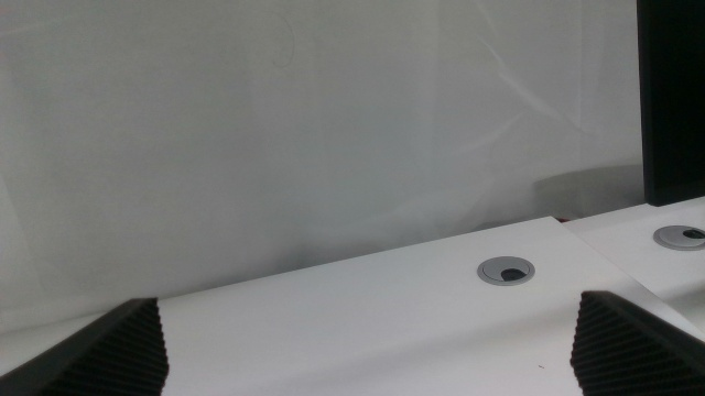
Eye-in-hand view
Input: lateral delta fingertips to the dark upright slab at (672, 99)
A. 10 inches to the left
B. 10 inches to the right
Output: B. 10 inches to the right
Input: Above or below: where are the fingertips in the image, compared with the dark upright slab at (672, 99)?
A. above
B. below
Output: B. below
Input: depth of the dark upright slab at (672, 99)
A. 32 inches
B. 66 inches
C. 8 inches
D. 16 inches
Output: D. 16 inches
